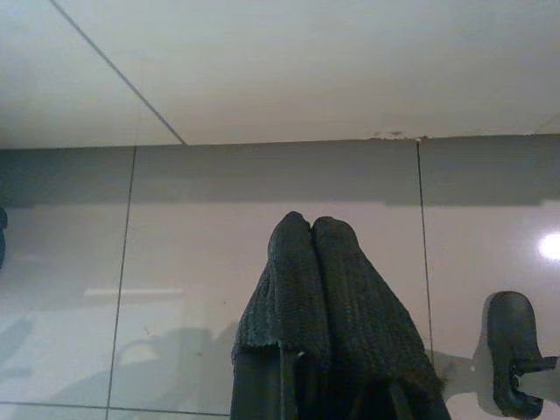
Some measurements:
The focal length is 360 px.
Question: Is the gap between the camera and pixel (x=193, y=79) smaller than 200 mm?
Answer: Nope.

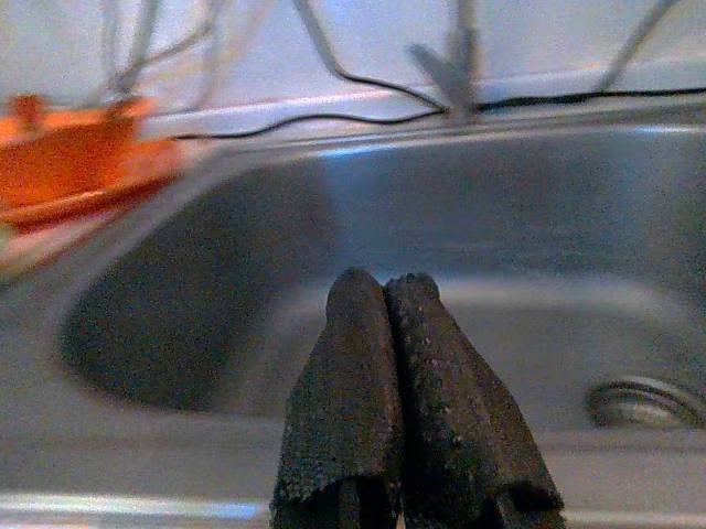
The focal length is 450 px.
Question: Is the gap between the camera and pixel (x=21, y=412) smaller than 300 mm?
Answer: Yep.

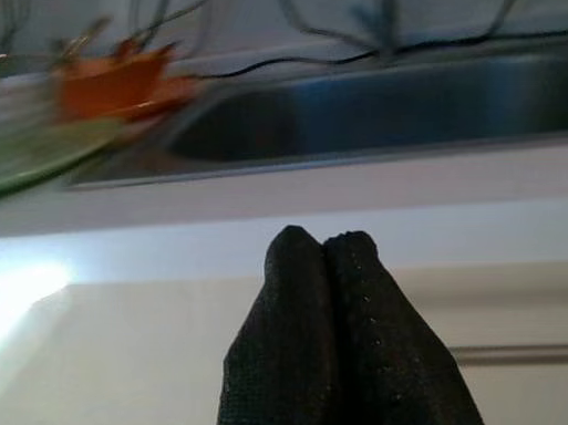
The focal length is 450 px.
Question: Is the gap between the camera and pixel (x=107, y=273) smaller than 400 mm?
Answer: Yep.

